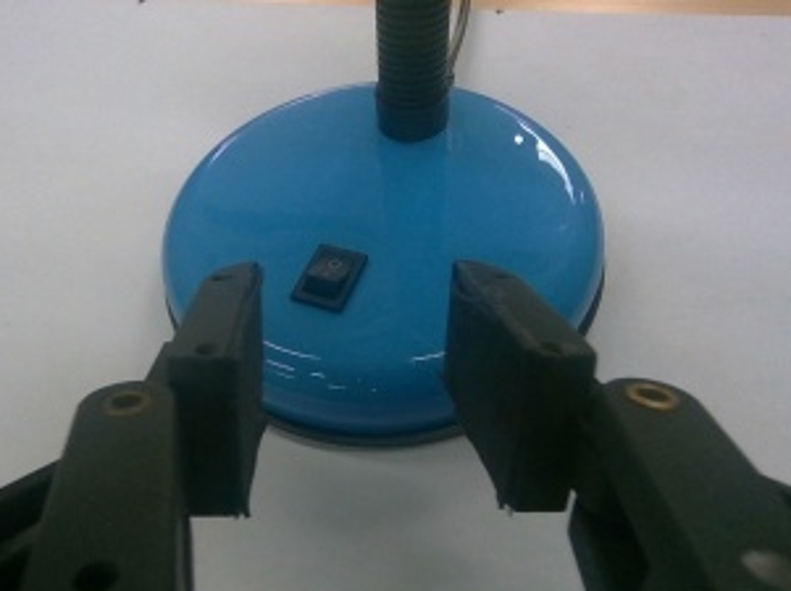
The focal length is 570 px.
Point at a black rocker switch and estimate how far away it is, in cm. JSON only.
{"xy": [332, 277], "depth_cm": 15.9}
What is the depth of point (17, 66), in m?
0.31
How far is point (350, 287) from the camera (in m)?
0.16
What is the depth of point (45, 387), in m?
0.18
